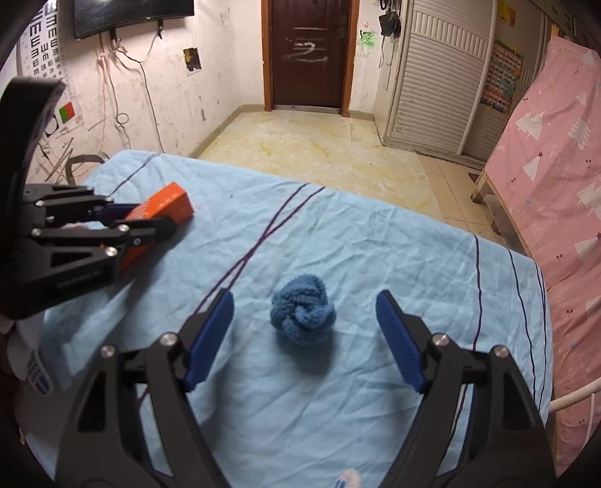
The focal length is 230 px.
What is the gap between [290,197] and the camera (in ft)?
0.615

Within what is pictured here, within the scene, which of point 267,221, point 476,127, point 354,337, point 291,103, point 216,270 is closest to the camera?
point 354,337

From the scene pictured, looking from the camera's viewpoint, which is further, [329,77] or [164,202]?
[329,77]

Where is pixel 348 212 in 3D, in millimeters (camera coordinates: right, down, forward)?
(34, -19, 176)

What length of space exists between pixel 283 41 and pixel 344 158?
143.1 cm

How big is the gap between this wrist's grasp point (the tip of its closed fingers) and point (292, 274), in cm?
2.1

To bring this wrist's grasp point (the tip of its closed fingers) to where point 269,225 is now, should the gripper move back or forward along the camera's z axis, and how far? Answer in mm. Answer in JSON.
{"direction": "forward", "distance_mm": 39}

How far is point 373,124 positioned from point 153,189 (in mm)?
2329

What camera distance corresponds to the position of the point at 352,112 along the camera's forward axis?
7.024 feet

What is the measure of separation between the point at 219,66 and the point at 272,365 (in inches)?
89.06

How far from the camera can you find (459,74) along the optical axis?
1.129m

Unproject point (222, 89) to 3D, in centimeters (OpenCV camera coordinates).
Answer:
(-76.2, -136.0, 171.8)

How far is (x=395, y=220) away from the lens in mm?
169

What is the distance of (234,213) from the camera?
175mm

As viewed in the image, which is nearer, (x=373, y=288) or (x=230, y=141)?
(x=373, y=288)

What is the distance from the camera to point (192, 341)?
0.235 feet

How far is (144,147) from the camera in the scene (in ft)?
3.258

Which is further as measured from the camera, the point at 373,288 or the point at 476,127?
the point at 476,127

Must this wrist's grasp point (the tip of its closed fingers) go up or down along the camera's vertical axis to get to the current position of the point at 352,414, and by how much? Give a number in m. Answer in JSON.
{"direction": "down", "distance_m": 0.054}

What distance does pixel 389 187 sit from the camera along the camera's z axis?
141.2 centimetres

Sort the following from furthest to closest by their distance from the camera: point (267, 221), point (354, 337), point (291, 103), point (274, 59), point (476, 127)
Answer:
point (291, 103)
point (274, 59)
point (476, 127)
point (267, 221)
point (354, 337)

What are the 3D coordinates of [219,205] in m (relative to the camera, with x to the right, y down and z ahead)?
(-0.070, -0.025, 0.181)

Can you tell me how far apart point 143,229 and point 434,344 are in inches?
6.74

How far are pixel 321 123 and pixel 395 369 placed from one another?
2.229 metres

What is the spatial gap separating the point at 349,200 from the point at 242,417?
16.9 centimetres

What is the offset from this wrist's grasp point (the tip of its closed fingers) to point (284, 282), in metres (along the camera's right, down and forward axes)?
(-0.014, -0.008, 0.010)

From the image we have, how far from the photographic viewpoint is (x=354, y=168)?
1.529m
